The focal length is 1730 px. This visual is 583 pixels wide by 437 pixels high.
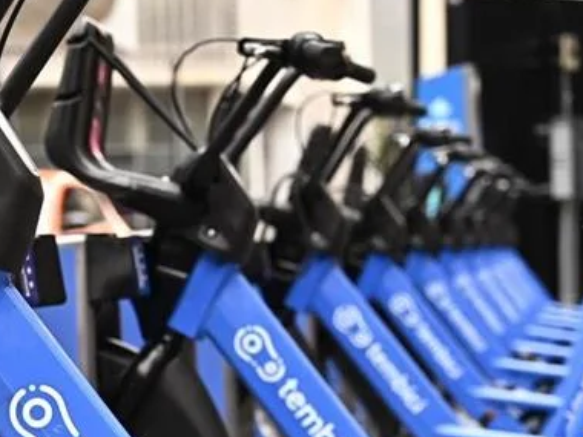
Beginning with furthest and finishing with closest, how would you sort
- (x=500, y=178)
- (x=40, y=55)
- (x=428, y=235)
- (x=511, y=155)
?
(x=511, y=155)
(x=500, y=178)
(x=428, y=235)
(x=40, y=55)

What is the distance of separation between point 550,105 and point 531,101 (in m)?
0.14

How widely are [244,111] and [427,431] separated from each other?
1076 millimetres

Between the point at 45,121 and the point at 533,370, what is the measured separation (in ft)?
9.13

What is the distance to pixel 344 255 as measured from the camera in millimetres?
4840

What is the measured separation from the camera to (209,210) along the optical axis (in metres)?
3.12

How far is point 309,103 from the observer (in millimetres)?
5210

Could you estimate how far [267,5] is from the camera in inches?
480

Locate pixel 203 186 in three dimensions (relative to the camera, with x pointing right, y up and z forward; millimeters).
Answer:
(-159, 58, 3120)

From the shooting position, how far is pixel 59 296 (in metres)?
2.37

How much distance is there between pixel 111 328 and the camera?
125 inches

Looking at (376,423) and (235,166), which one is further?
(376,423)

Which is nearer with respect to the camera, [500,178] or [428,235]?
[428,235]

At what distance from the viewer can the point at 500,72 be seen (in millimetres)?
12354

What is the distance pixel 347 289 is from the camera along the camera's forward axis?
4027 mm

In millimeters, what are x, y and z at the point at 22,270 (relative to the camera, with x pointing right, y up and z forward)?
(-355, -69, 2268)

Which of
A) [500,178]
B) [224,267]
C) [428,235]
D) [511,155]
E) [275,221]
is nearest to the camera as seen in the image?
[224,267]

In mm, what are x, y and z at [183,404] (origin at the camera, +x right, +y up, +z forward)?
(-187, -321, 2970)

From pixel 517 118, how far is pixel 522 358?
6039 millimetres

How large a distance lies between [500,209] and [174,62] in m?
4.76

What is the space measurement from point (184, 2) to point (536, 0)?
561 cm

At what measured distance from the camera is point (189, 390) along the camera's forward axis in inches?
118

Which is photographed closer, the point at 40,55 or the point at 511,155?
the point at 40,55
